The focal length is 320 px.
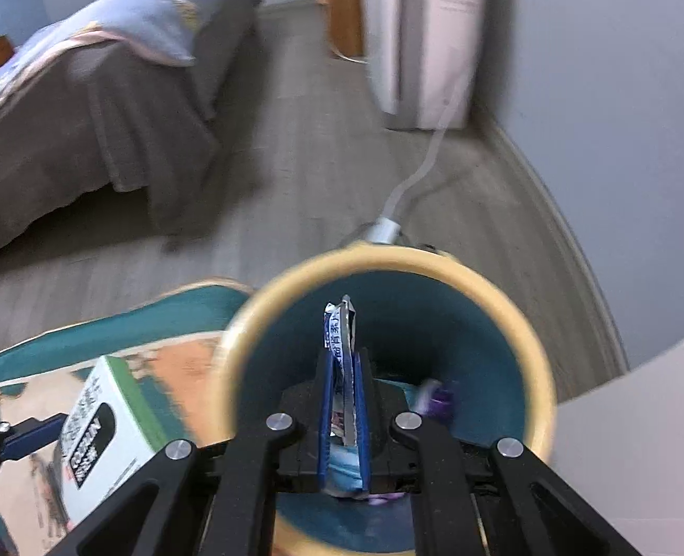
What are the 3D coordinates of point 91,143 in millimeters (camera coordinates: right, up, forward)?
(-513, 279, 470)

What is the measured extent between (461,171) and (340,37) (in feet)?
2.95

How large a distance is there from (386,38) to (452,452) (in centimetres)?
80.9

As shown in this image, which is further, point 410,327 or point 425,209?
point 425,209

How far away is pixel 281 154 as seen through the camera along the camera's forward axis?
0.78 metres

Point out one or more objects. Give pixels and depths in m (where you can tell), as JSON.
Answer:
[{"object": "white appliance", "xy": [421, 28], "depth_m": 0.558}, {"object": "grey cover", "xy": [59, 112]}, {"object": "box", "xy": [101, 427]}]

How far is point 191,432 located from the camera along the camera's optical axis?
0.22 meters

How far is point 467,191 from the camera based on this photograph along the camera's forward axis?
671 mm

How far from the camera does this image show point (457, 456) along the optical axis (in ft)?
0.21

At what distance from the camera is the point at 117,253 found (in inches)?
25.66

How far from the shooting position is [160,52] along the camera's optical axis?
0.44 metres

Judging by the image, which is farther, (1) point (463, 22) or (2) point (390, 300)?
(1) point (463, 22)

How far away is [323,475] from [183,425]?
8.60 inches

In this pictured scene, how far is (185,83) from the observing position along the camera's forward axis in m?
0.60

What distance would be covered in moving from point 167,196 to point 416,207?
0.54m

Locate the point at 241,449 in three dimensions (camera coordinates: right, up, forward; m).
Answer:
(-0.023, -0.040, 0.065)

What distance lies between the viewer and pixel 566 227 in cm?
51.2

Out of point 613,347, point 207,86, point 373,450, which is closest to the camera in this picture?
point 373,450
